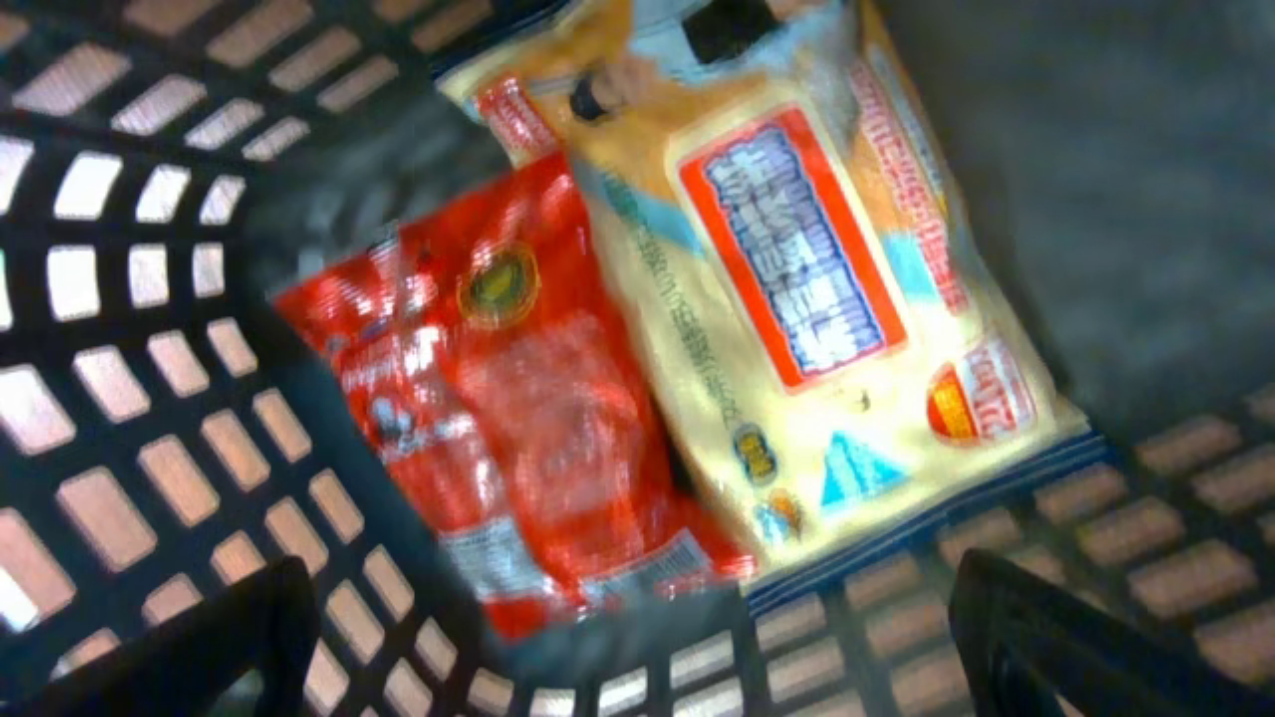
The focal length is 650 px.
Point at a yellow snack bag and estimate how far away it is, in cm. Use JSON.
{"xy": [847, 375], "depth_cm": 21.1}
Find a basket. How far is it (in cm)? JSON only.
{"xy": [192, 469], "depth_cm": 19.3}
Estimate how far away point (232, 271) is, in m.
0.229
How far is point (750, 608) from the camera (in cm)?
24.4
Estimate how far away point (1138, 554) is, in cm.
18.8
